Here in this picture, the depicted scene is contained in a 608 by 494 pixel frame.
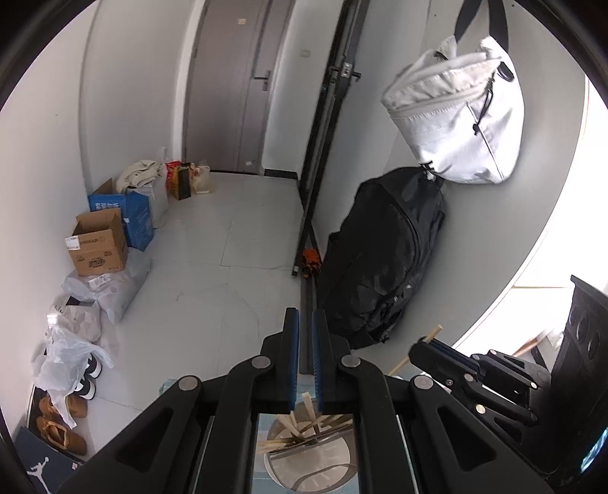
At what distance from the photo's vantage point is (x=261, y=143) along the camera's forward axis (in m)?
2.098

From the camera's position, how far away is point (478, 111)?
18.7 cm

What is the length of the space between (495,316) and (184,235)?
1471mm

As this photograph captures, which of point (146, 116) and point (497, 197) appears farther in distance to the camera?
point (146, 116)

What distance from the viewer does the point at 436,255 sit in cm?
43.7

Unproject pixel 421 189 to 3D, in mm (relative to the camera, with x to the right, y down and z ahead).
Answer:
(232, -137, 406)

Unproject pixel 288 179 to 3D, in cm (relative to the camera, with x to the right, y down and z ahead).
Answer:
(-14.6, -81.2, 230.2)

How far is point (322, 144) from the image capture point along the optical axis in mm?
796

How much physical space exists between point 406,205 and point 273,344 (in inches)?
15.38

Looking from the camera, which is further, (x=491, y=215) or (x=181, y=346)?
(x=181, y=346)

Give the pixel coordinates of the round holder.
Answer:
(304, 467)

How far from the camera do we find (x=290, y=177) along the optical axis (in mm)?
2325

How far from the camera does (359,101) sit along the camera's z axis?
85.3 cm

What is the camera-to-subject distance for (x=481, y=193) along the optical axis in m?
0.318

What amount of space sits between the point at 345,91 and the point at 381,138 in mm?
215

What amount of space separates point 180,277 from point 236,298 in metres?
0.308

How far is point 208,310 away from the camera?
93.6 cm

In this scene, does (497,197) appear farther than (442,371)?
Yes
